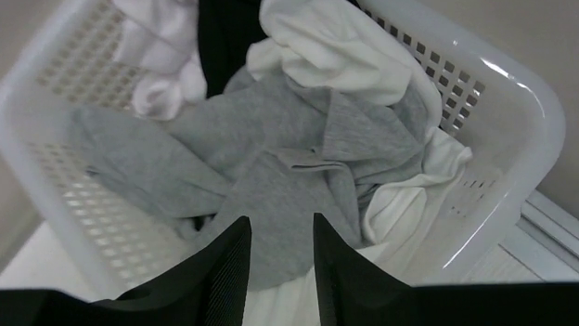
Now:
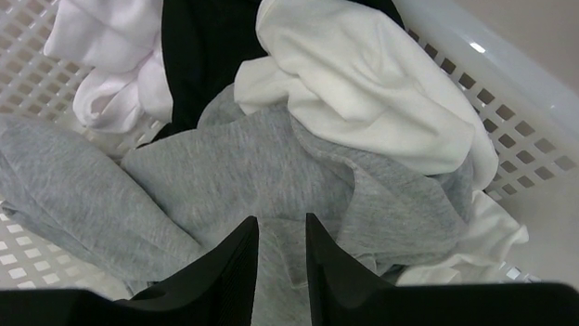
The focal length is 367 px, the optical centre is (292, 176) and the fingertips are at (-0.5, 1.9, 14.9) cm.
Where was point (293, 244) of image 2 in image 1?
[292, 165]
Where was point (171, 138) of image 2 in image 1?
[205, 103]
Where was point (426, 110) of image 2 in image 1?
[372, 55]
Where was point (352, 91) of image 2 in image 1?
[323, 49]
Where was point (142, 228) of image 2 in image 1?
[185, 173]
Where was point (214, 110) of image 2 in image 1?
[234, 83]
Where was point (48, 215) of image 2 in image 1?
[119, 172]
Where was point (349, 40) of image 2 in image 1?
[317, 15]
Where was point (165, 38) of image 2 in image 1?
[200, 39]
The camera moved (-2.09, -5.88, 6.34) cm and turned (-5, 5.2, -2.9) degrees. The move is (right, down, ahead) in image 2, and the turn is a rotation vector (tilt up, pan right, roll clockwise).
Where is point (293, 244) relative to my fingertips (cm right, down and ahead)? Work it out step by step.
Match in image 1: (292, 165)
Lens distortion: small
With the camera's turn undone = (292, 165) rotated by (5, -5.2, 2.9) degrees = (260, 132)
Parallax in y = 132 − 244 = -112 px
Pixels from centre = 132 − 176 = -44 px
Depth = (focal length × move down − pixels from centre × move ahead) / parallax = (367 × (-5.88) − (-44) × 6.34) / (-112) = (-2157.96 − (-278.96)) / (-112) = -1879 / (-112) = 16.8 cm
Right of the camera = (x − centre x) × depth / focal length = (293 − 292) × 16.8 / 367 = 0.0 cm
Down from the camera = (y − centre y) × depth / focal length = (244 − 176) × 16.8 / 367 = 3.1 cm
From the fingertips = (right, down, depth) − fingertips = (0.0, 3.1, 16.8) − (-0.5, 1.9, 14.9) = (0.5, 1.2, 1.9) cm
Between the fingers? no
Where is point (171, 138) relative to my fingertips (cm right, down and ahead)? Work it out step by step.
Match in image 1: (205, 103)
Lens distortion: small
With the camera's turn undone = (205, 103) rotated by (5, -5.2, 2.9) degrees = (171, 61)
Parallax in y = 61 − 138 = -77 px
Pixels from centre = 61 − 176 = -115 px
Depth = (focal length × move down − pixels from centre × move ahead) / parallax = (367 × (-5.88) − (-115) × 6.34) / (-77) = (-2157.96 − (-729.1)) / (-77) = -1428.86 / (-77) = 18.6 cm
Right of the camera = (x − centre x) × depth / focal length = (171 − 292) × 18.6 / 367 = -6.1 cm
Down from the camera = (y − centre y) × depth / focal length = (138 − 176) × 18.6 / 367 = -1.9 cm
From the fingertips = (right, down, depth) − fingertips = (-6.1, -1.9, 18.6) − (-0.5, 1.9, 14.9) = (-5.6, -3.8, 3.7) cm
Between the fingers? no
